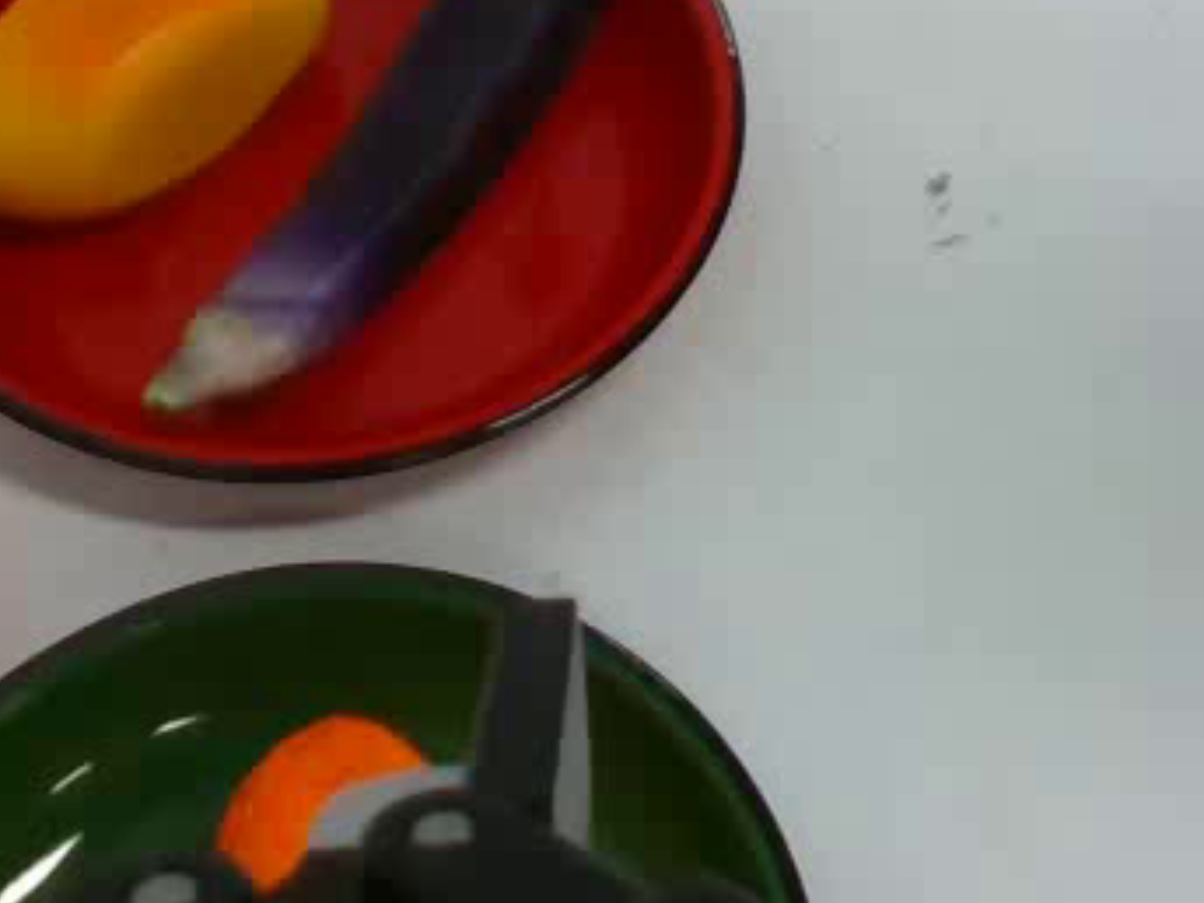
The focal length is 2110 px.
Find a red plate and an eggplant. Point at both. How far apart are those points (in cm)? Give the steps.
Red plate: at (50, 316), depth ~ 59.2 cm
Eggplant: at (495, 43), depth ~ 59.3 cm
Gap across the image ~ 14.5 cm
Depth gap = 59.3 - 59.2 = 0.1 cm
Total distance = sqrt(gap across the image**2 + depth gap**2) = sqrt(14.5**2 + 0.1**2) = 14.5 cm
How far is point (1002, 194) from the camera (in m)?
0.626
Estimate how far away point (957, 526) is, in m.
0.568
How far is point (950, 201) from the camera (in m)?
0.625
